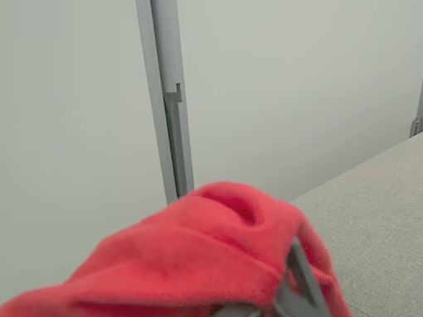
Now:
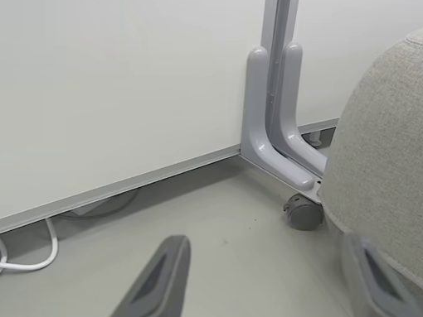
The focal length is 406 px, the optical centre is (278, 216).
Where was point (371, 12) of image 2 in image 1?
[260, 163]
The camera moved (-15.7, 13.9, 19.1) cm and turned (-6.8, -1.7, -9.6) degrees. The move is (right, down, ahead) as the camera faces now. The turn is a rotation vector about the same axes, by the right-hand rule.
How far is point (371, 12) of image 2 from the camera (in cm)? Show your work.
In image 1: (260, 163)
Lens distortion: small
Corrected for the turn = (260, 163) rotated by (6.8, 1.7, 9.6) degrees = (285, 112)
Disparity in y = 112 − 12 = 100 px
Pixels from centre = 112 − 216 = -104 px
Depth = (focal length × move down − pixels from centre × move ahead) ÷ disparity = (406 × 13.9 − (-104) × 19.1) ÷ 100 = (5643.4 − (-1986.4)) ÷ 100 = 7629.8 ÷ 100 = 76.3 cm
